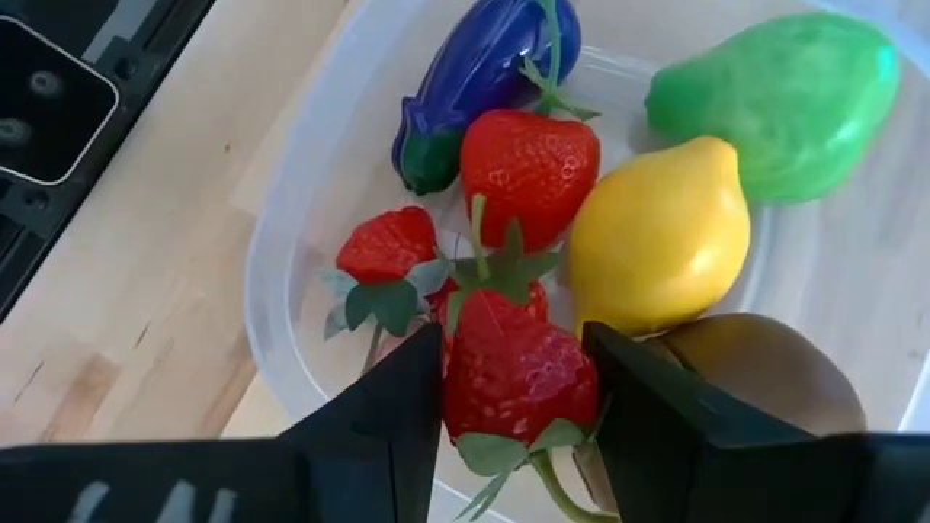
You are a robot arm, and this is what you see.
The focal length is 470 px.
Question: Do you think the kiwi or the eggplant is closer to the camera?
A: the kiwi
B: the eggplant
Answer: A

Question: With the gripper opened to 3.5 cm, will the lemon fit between the fingers?
A: No
B: Yes
Answer: A

Question: What's the camera's distance to the lemon?
A: 15.4 cm
B: 10.9 cm
Answer: B

